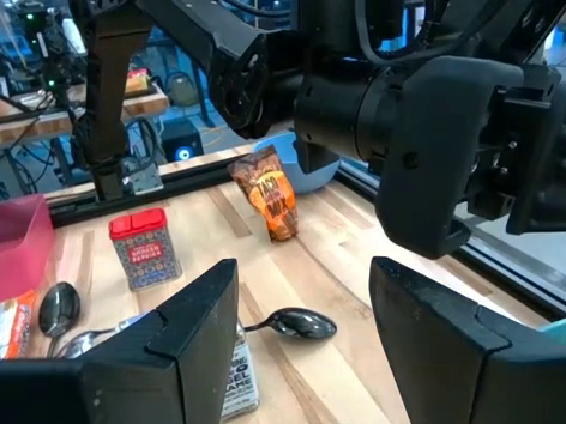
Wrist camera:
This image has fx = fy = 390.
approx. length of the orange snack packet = 4.7 in
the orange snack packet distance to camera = 20.2 in
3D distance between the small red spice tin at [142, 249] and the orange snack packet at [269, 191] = 6.8 in
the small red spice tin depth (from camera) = 17.9 in
